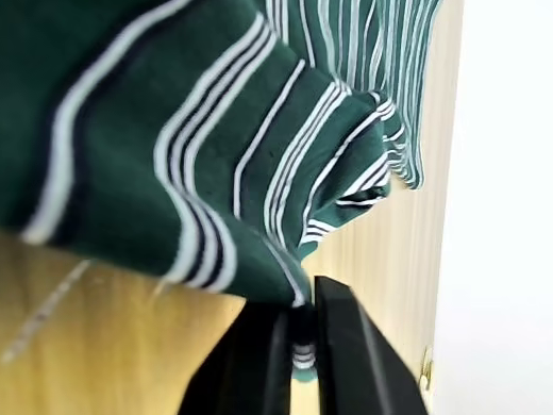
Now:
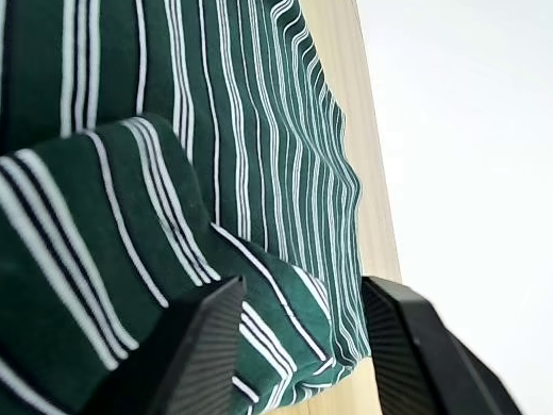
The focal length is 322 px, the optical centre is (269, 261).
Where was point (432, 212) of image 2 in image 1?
[545, 75]
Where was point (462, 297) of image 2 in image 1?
[546, 180]
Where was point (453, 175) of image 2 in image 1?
out of view
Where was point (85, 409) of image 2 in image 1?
on the gripper
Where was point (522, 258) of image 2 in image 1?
out of view
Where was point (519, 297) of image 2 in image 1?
out of view
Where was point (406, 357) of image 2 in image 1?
on the gripper
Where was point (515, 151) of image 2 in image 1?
out of view
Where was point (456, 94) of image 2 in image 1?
out of view
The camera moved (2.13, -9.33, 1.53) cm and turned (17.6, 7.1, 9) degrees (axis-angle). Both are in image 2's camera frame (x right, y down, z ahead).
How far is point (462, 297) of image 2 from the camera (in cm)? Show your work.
In image 1: (546, 180)
Lens distortion: small
Corrected for the turn = (546, 180) rotated by (-17.6, -7.1, -9) degrees = (467, 249)
Parallax in y = 249 - 297 = -48 px
Pixels from centre = 249 - 261 = -12 px
Depth = (focal length * move down - pixels from centre * move ahead) / parallax = (322 * (-9.33) - (-12) * 1.53) / (-48) = (-3004.26 - (-18.36)) / (-48) = -2985.9 / (-48) = 62.2 cm
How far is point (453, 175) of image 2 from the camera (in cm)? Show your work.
In image 1: out of view, so can't triangulate
Estimated depth ~ 62.9 cm
